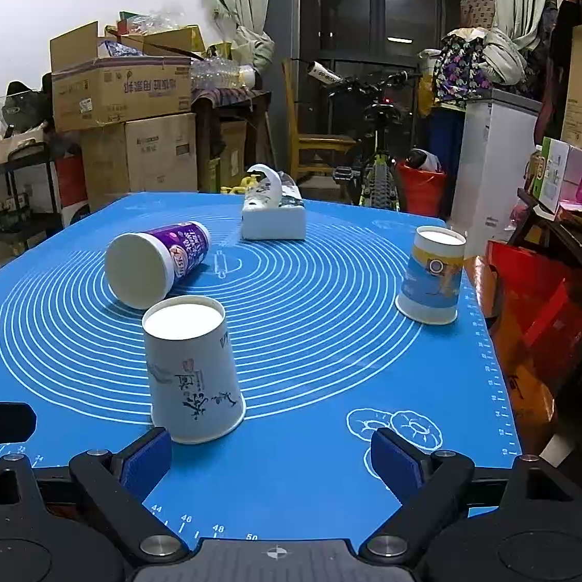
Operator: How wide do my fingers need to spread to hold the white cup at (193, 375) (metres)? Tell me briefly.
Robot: Side to side, the width of the white cup at (193, 375) is about 0.055 m.
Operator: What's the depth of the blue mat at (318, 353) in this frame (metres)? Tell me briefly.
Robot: The estimated depth of the blue mat at (318, 353) from the camera is 0.330 m.
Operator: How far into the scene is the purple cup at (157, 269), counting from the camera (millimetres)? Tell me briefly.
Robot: The estimated depth of the purple cup at (157, 269) from the camera is 356 mm.
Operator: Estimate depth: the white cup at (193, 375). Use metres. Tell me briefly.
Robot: The estimated depth of the white cup at (193, 375) from the camera is 0.221 m.
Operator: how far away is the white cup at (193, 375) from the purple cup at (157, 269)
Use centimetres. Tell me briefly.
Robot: Going straight from the purple cup at (157, 269) to the white cup at (193, 375) covers 17.6 cm.
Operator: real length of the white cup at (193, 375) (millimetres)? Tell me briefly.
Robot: The object referred to as the white cup at (193, 375) is roughly 97 mm long.
